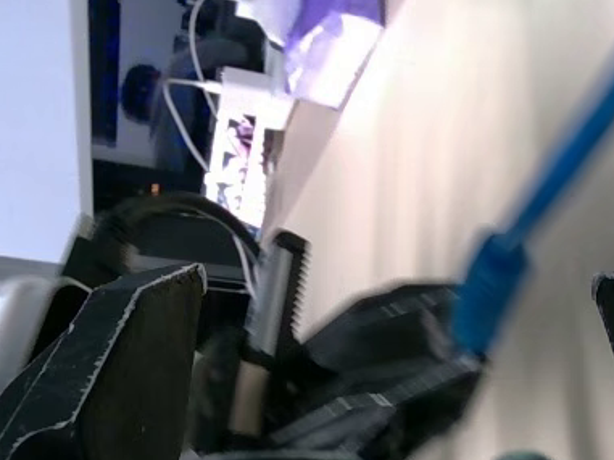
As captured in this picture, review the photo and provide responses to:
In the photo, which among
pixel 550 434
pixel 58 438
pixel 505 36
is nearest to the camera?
pixel 58 438

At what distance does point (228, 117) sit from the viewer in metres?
0.743

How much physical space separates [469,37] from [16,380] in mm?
246

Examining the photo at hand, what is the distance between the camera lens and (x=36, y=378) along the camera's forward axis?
0.066 meters

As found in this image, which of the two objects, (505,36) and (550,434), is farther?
(505,36)

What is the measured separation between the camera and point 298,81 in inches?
17.97

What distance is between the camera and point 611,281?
9.7 cm

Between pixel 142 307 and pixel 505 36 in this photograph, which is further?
pixel 505 36

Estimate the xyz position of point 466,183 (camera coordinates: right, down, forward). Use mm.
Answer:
(64, -19, 255)

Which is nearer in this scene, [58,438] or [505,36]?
[58,438]

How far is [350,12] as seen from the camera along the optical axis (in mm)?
415

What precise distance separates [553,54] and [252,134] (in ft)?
1.879

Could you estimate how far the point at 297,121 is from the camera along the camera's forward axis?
0.675 m

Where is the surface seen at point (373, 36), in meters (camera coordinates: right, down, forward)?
(0.043, -0.124, 0.416)

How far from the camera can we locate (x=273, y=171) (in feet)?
2.550

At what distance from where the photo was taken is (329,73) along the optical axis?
0.445 meters

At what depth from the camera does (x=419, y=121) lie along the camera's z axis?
31.8cm

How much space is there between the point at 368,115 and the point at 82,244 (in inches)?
10.36

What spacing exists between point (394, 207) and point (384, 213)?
0.016 m

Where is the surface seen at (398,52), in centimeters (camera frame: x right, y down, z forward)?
(5.3, -10.2, 37.0)

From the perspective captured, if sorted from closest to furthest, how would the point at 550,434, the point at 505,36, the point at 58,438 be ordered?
the point at 58,438 → the point at 550,434 → the point at 505,36
